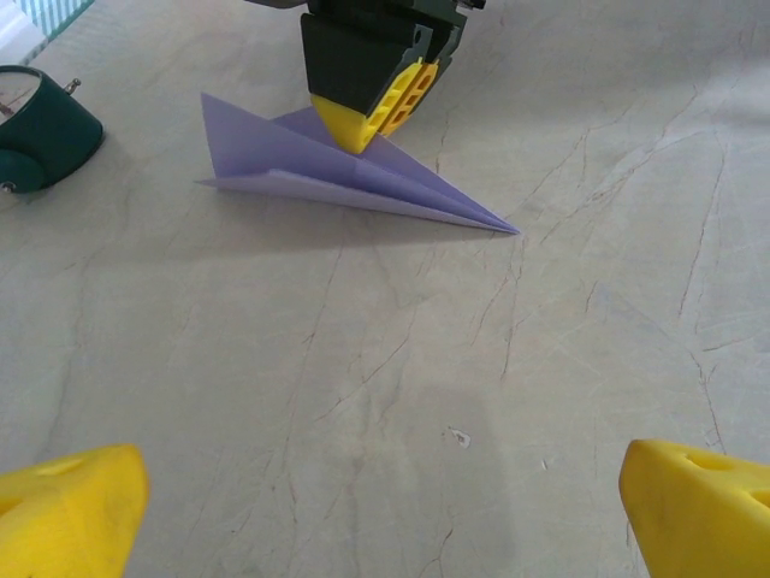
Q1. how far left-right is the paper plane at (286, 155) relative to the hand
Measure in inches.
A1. 2.1 in left to line up with the paper plane at (286, 155).

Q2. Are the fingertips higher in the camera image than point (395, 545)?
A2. Yes.

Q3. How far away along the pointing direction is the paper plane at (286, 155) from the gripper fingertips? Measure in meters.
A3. Close to 0.215 m.

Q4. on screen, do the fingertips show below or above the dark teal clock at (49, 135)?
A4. The fingertips appear below the dark teal clock at (49, 135) in the camera image.

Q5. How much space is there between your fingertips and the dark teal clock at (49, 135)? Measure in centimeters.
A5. 37.7 cm away.

